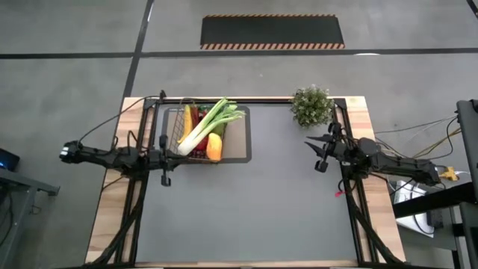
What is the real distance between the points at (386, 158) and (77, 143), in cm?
112.5
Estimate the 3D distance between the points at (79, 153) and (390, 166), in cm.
112.4
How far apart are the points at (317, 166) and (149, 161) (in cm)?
62.3
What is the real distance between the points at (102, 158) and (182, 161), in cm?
28.6
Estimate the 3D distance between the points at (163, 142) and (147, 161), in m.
0.089
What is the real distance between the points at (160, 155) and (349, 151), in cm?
66.9
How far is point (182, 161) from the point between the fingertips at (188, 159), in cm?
2.4
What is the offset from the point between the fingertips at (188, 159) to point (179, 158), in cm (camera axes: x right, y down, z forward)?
-3.1, -0.4, -1.2
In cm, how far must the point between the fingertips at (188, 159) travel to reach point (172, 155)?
6.0
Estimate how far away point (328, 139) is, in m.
0.865
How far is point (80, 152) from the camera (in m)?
0.859
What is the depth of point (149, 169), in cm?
86.3
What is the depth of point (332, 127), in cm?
85.6
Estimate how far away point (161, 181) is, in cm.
83.7
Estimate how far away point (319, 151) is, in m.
0.867
